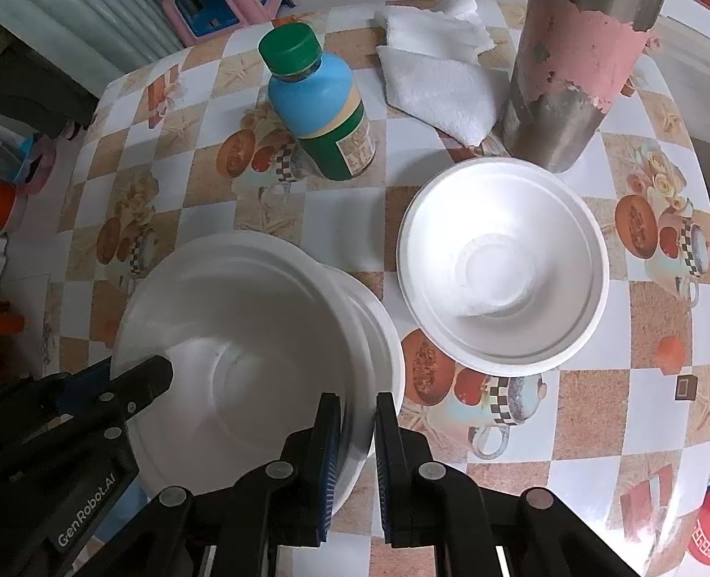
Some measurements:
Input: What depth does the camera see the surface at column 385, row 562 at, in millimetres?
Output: 202 millimetres
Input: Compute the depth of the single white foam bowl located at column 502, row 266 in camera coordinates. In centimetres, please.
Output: 22.4 centimetres
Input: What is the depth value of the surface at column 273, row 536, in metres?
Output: 0.060 metres
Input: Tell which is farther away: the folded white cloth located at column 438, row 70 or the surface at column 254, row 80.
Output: the surface at column 254, row 80
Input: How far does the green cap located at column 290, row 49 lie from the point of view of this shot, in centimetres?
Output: 14.0 centimetres
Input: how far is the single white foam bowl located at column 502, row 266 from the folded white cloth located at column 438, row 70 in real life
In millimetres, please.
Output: 154 millimetres
